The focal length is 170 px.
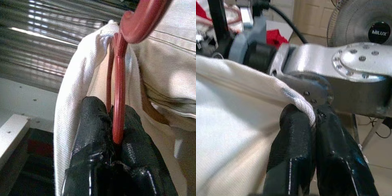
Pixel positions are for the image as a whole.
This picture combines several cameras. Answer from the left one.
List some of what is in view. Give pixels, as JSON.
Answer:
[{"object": "red hanger", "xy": [118, 81]}]

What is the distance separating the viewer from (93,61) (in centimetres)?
11.0

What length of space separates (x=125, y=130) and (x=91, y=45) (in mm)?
68

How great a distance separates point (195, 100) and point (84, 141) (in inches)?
4.38

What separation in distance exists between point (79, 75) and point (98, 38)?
0.034 metres

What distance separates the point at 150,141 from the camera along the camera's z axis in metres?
0.065

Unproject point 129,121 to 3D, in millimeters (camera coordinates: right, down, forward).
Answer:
(13, 10, 71)

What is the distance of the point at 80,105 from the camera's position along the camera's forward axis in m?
0.096

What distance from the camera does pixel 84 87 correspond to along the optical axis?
10.5 centimetres

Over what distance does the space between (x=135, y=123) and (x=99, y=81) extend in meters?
0.059

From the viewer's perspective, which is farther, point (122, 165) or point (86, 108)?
point (86, 108)

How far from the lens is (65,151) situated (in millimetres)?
86

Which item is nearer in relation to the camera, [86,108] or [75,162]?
[75,162]

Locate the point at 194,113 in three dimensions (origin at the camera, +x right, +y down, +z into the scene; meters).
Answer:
(0.083, 0.014, 0.143)

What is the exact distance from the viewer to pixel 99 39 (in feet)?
0.379

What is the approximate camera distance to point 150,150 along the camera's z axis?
0.061m

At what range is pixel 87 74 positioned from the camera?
4.23 inches

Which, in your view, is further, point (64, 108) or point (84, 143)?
point (64, 108)
